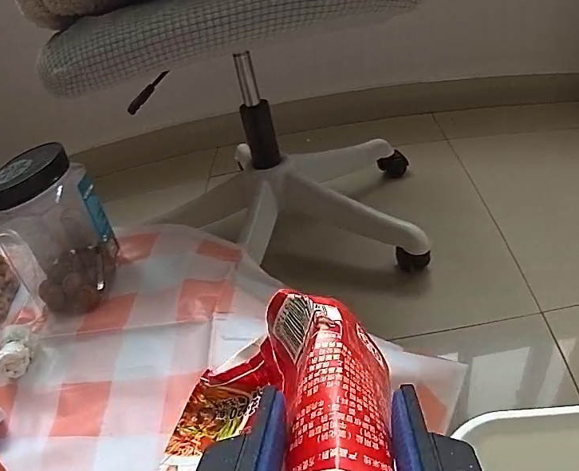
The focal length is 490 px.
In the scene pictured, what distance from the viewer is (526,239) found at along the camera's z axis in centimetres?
81.9

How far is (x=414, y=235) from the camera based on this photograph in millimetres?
757

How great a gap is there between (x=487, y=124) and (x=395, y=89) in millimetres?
264

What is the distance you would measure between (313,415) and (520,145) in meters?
1.15

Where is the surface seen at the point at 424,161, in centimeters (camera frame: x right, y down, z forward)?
(30.6, -17.2, 109.0)

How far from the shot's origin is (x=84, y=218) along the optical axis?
46.8 centimetres

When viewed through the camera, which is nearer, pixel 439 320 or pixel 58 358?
pixel 58 358

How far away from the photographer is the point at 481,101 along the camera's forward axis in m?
1.27

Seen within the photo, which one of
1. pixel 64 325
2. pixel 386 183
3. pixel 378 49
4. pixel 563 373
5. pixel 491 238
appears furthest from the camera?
pixel 378 49

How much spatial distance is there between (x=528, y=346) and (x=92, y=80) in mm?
662

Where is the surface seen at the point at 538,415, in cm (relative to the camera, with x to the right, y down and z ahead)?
(16.9, 12.1, 28.8)

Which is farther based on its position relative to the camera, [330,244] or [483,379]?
[330,244]

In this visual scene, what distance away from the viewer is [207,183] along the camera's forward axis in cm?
121.7

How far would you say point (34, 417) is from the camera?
1.262 feet

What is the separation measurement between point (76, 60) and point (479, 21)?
1.06 metres

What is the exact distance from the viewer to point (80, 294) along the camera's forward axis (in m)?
0.48

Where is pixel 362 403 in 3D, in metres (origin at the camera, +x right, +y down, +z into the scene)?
(0.017, 0.039, 0.110)

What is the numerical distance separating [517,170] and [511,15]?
469mm

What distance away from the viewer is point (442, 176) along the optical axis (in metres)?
1.03

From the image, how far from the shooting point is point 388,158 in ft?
3.40

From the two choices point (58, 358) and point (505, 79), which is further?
point (505, 79)

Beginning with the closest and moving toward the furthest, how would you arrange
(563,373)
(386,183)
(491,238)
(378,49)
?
(563,373) → (491,238) → (386,183) → (378,49)

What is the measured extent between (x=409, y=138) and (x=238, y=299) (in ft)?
2.86
